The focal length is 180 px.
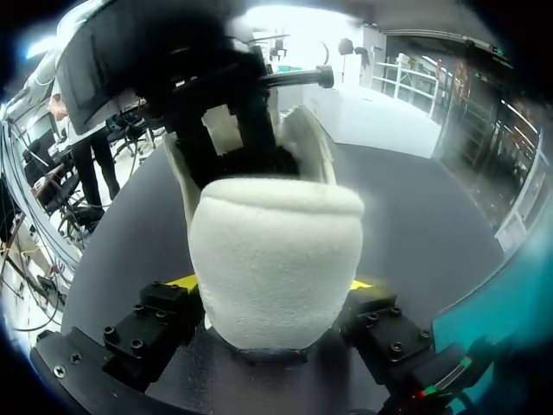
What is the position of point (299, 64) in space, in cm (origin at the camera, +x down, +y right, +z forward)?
(-326.3, 65.0, 314.6)

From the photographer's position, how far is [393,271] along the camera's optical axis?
13.7cm

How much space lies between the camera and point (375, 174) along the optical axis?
25.0cm

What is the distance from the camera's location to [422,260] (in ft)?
0.458

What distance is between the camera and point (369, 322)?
0.054 m

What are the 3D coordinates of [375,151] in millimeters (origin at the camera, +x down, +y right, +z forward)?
(-114, 210, 311)

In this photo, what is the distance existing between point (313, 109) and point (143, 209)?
1.595 ft

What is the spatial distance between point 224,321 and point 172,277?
9.8cm

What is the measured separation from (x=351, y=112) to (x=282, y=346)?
0.349m

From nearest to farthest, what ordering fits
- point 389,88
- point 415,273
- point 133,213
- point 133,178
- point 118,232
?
1. point 415,273
2. point 118,232
3. point 133,213
4. point 133,178
5. point 389,88

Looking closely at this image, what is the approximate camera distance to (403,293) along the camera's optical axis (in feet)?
0.390

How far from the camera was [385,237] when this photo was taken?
16.6 centimetres

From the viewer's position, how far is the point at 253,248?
55 millimetres

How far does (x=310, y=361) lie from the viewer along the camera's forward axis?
0.091 m

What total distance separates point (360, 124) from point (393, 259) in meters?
0.262

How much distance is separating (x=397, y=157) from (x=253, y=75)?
0.361 metres

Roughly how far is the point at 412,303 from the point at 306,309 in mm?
133

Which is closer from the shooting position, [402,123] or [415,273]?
[415,273]

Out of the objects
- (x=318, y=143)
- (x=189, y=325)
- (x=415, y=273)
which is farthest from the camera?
(x=415, y=273)

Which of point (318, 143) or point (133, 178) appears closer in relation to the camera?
point (318, 143)

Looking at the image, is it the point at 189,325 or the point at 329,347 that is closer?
the point at 189,325

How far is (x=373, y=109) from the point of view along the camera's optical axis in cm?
26.6

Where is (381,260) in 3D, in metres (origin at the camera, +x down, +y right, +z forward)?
(0.050, 0.106, 0.146)
